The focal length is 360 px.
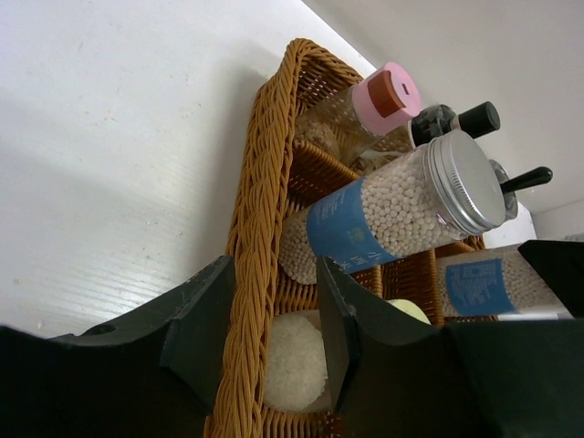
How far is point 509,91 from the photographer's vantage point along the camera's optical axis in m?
0.56

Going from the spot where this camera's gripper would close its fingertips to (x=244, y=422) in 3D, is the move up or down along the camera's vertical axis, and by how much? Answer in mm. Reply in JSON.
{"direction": "down", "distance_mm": 76}

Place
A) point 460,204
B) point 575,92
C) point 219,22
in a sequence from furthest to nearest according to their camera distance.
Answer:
point 575,92 > point 219,22 > point 460,204

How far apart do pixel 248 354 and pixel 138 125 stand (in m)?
0.17

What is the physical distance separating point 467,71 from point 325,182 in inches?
15.54

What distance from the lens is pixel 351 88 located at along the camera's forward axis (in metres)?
0.29

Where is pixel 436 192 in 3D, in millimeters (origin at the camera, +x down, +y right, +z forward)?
(-16, 77, 179)

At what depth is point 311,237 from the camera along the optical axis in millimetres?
246

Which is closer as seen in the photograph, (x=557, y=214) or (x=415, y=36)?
(x=415, y=36)

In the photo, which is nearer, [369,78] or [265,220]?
[265,220]

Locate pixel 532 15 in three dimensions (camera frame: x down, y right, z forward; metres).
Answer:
(-0.268, 0.319, 0.454)

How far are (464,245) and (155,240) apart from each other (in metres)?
0.31

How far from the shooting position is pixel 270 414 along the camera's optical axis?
233mm

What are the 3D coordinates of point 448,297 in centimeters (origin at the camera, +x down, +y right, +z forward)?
(7.1, 15.7, 33.9)

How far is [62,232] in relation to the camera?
198mm

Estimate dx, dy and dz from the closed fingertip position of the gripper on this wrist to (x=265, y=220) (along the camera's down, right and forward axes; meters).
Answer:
(-0.019, -0.007, 0.063)

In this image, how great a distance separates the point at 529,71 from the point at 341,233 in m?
0.50

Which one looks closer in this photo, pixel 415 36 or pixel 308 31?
pixel 308 31

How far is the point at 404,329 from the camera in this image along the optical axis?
0.07m

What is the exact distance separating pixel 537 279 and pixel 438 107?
0.525 ft

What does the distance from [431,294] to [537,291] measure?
79 millimetres

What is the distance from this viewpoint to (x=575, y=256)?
247 mm

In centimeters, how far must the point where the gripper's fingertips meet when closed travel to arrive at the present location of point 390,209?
8.5

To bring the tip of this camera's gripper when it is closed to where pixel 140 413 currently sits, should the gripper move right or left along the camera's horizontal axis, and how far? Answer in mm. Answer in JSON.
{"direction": "left", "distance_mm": 22}

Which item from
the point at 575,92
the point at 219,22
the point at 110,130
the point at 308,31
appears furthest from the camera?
the point at 575,92

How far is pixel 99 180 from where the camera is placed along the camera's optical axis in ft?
0.72

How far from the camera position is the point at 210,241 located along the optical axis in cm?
25.5
